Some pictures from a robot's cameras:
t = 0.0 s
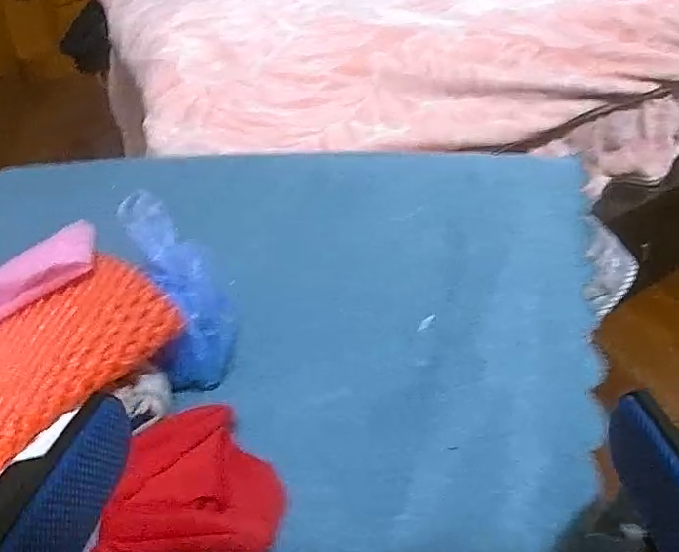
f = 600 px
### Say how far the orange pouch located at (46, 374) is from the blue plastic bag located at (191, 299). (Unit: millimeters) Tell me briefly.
Roughly 80 mm.

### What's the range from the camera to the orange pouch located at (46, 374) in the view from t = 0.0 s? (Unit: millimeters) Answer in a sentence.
The camera is 242 mm from the orange pouch located at (46, 374) in the view from t = 0.0 s.

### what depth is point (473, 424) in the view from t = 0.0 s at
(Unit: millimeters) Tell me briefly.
About 265 mm.

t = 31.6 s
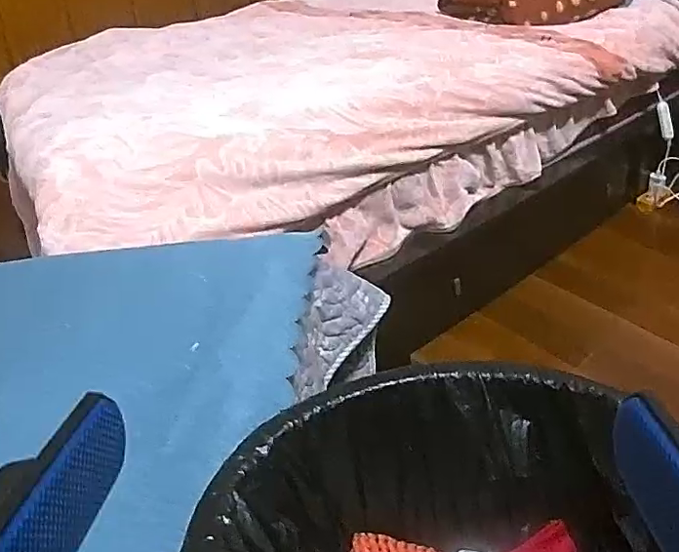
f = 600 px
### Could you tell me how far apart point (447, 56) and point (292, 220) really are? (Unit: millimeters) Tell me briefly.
Around 596 mm.

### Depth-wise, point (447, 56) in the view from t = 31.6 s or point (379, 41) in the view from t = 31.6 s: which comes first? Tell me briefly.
point (447, 56) in the view from t = 31.6 s

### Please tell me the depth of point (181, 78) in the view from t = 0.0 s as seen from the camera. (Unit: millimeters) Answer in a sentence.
It's 645 mm away.

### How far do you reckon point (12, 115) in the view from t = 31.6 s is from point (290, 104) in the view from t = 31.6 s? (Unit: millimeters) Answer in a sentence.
I get 867 mm.

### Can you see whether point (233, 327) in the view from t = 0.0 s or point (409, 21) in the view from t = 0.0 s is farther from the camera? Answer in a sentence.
Point (409, 21) in the view from t = 0.0 s is the more distant one.

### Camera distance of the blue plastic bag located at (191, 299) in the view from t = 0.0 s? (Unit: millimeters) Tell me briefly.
Roughly 284 mm from the viewpoint.

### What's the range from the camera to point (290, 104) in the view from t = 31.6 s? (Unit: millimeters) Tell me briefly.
Close to 1044 mm.

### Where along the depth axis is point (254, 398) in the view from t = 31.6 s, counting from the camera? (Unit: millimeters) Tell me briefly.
Roughly 488 mm.

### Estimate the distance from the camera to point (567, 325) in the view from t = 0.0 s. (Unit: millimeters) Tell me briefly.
Roughly 312 mm.

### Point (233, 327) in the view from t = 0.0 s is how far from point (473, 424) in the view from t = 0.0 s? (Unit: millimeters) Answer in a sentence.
That's roughly 148 mm.

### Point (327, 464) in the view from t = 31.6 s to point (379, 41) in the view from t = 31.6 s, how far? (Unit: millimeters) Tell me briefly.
Around 1259 mm, point to point.

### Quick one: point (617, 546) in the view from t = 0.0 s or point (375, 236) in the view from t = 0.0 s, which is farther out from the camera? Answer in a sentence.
I'd go with point (375, 236) in the view from t = 0.0 s.

